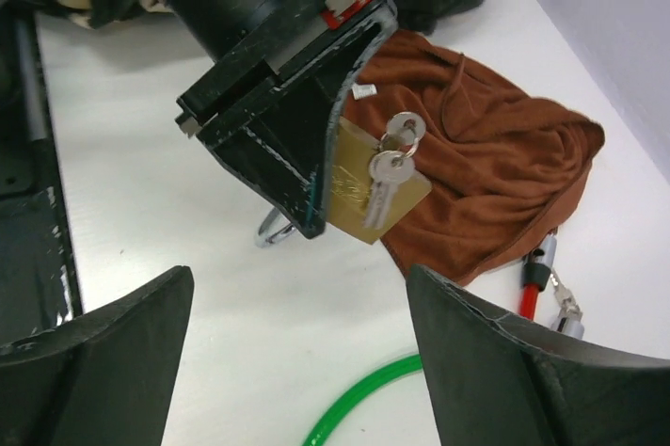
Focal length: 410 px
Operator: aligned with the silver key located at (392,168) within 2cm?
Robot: no
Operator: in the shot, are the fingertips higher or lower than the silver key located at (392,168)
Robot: lower
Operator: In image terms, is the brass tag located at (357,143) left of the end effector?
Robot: no
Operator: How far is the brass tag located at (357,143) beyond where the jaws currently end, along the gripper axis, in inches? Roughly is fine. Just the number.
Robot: 3
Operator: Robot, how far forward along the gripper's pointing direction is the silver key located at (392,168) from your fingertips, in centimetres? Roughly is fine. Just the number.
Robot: 7
